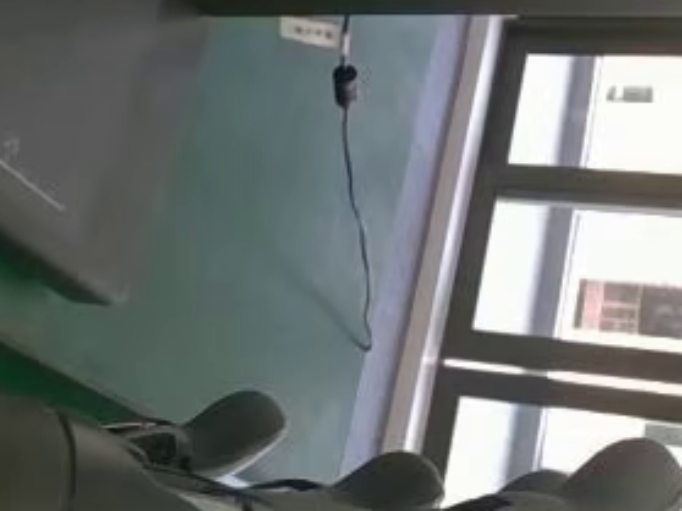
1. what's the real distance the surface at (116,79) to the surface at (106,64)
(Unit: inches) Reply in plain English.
The actual distance between the surface at (116,79) and the surface at (106,64) is close to 0.4 inches.
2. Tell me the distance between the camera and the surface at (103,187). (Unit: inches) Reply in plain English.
Measured from the camera, the surface at (103,187) is 18.4 inches away.
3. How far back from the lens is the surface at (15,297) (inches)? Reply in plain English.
The camera is separated from the surface at (15,297) by 17.9 inches.
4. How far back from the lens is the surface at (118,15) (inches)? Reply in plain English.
Relative to the camera, the surface at (118,15) sits at a depth of 17.9 inches.
